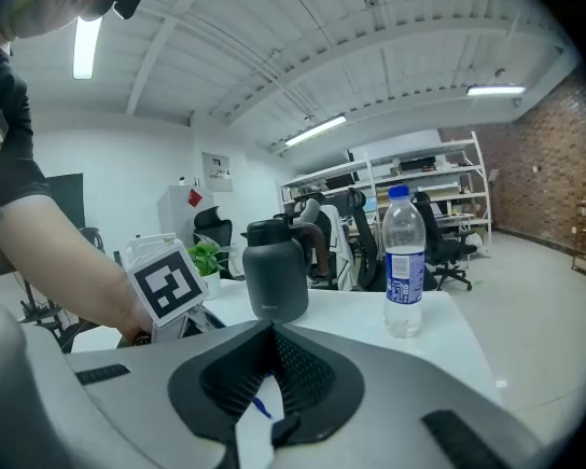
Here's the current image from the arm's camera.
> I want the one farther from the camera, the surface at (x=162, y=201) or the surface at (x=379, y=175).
The surface at (x=379, y=175).
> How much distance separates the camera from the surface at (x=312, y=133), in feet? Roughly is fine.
9 ft.
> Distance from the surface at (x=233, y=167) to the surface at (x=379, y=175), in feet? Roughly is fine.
9 ft.
